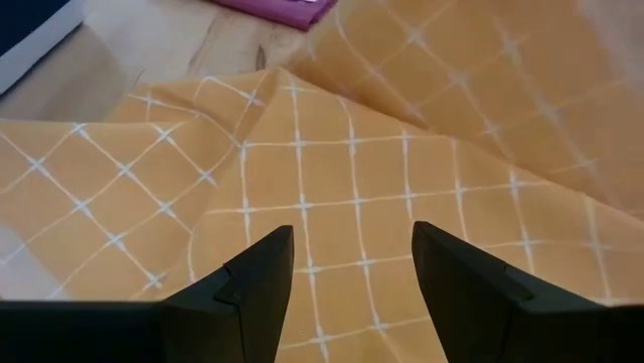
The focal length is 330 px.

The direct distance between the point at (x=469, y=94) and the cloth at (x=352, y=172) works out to 3.8 inches.
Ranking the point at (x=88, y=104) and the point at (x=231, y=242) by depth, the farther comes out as the point at (x=88, y=104).
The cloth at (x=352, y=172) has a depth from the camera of 9.1 inches.
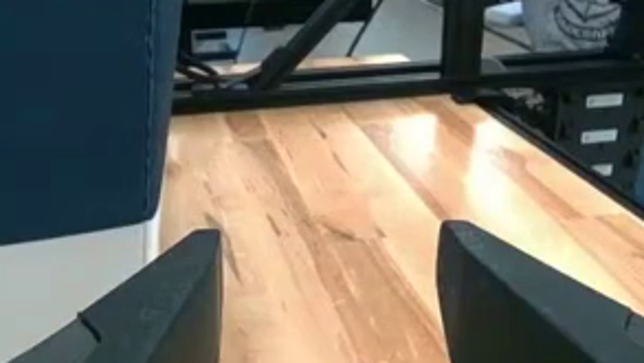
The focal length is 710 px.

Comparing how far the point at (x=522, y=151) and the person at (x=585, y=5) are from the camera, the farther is the person at (x=585, y=5).
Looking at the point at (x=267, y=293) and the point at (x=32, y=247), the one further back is the point at (x=267, y=293).
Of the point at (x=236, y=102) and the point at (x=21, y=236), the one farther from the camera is the point at (x=236, y=102).
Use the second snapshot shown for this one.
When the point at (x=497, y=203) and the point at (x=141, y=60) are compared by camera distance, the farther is the point at (x=497, y=203).
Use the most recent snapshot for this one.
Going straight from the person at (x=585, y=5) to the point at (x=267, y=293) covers 27.9 inches.
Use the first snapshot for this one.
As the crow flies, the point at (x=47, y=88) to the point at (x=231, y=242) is 8.6 inches.
